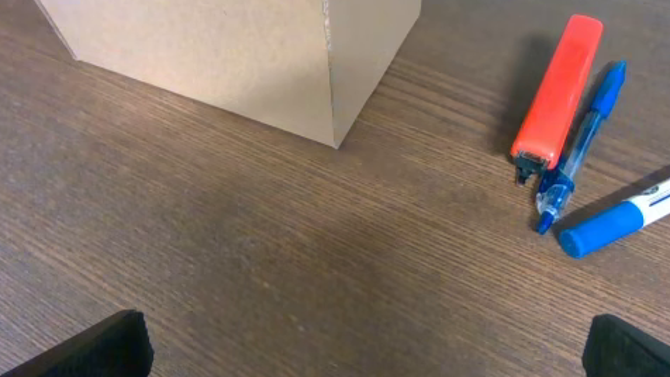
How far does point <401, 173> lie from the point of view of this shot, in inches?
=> ~9.6 inches.
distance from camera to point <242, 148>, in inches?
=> ~10.2 inches.
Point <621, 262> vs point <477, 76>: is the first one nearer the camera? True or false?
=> True.
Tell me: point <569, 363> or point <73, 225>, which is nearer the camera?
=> Point <569, 363>.
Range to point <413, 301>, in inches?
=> ~8.1 inches.
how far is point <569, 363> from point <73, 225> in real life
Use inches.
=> ~9.5 inches.
